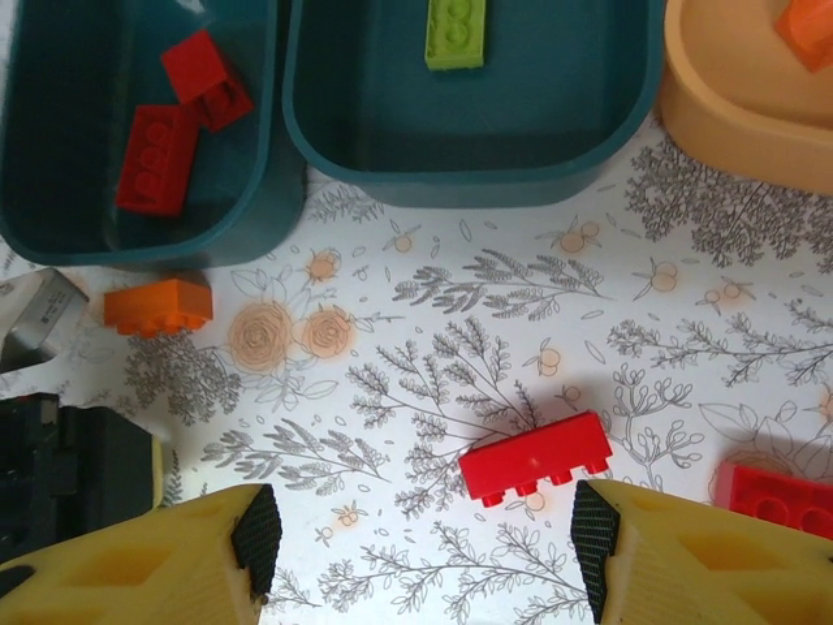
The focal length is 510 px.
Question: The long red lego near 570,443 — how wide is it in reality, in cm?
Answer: 2.0cm.

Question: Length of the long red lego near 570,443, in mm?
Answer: 63mm.

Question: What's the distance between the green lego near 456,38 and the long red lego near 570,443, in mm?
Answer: 220mm.

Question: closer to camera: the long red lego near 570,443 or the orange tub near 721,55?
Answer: The long red lego.

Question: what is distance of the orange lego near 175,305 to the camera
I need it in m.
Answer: 0.271m.

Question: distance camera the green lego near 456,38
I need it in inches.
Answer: 10.9in.

